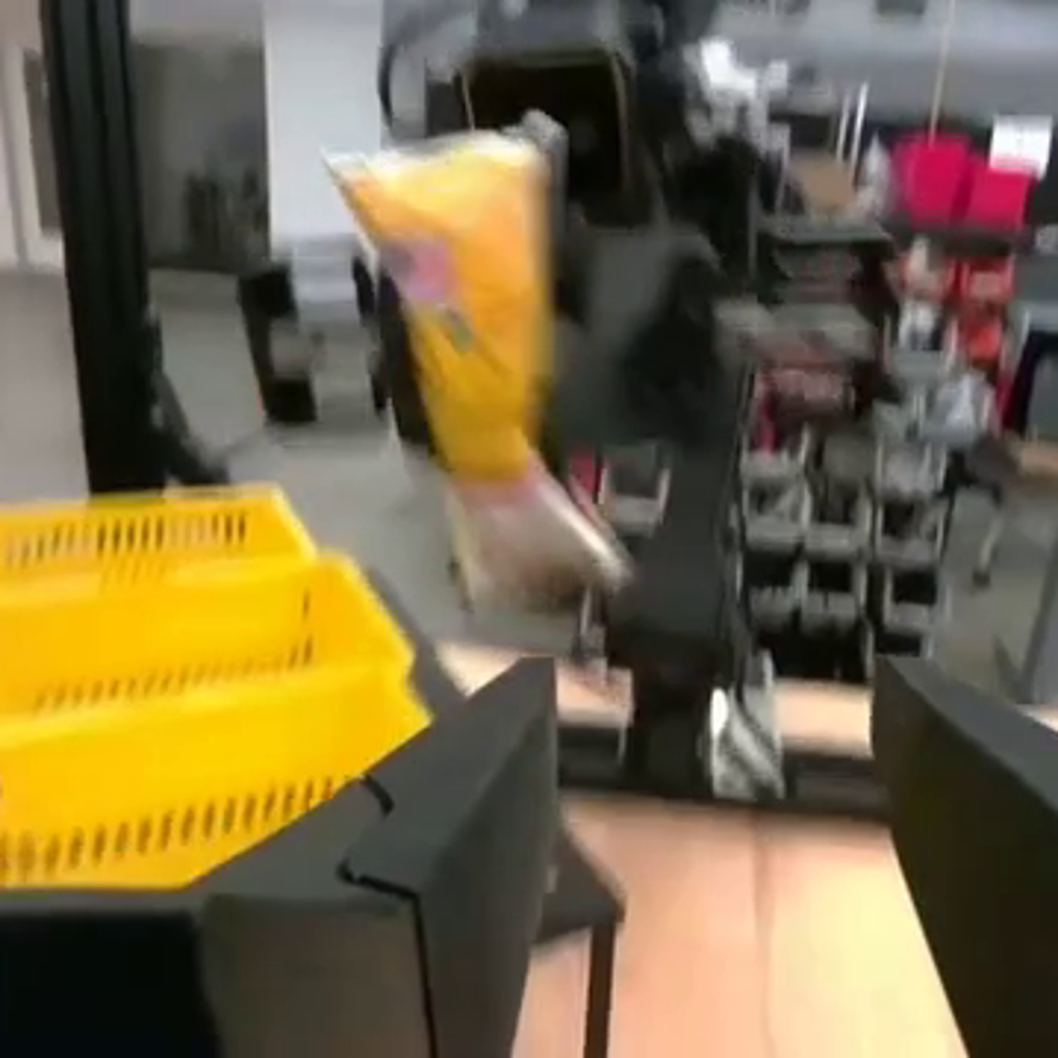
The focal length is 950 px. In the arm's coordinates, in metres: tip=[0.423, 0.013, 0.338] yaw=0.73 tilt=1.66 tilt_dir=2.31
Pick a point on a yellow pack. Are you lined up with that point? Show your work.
Yellow pack: at (449, 193)
Spot straight below the gripper: below the image
Gap right in the image: about -0.049 m
Gap up in the image: about 0.091 m
Image right, in the arm's axes = (cos(yaw), sin(yaw)) = (cos(0.73), sin(0.73)) = (0.745, 0.667)
Image up, in the arm's axes = (-sin(yaw), cos(yaw)) = (-0.667, 0.745)
Move = gap right * image right + gap up * image up = -0.049 * (0.745, 0.667) + 0.091 * (-0.667, 0.745) = (-0.097, 0.035) m
New position = tip + move = (0.423, 0.013) + (-0.097, 0.035) = (0.326, 0.048) m
Length of the move = sqrt((-0.097)^2 + 0.035^2) = 0.103 m
Lined up (within 0.02 m)? 0.103 >= 0.02, so no
